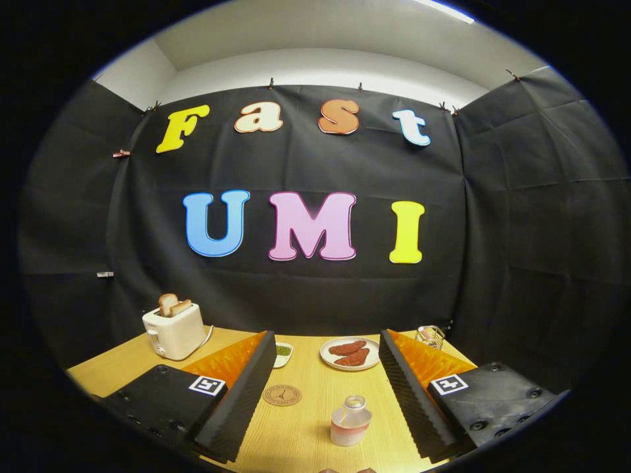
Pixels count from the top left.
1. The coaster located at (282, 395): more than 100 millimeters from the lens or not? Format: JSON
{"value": true}
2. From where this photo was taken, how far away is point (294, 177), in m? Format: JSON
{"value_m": 0.842}
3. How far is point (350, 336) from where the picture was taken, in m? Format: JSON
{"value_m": 0.645}
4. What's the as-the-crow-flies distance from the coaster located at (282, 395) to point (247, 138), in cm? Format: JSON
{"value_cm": 105.8}
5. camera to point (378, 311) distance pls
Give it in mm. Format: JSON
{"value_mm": 818}
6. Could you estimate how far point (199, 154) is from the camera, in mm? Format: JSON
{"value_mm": 839}
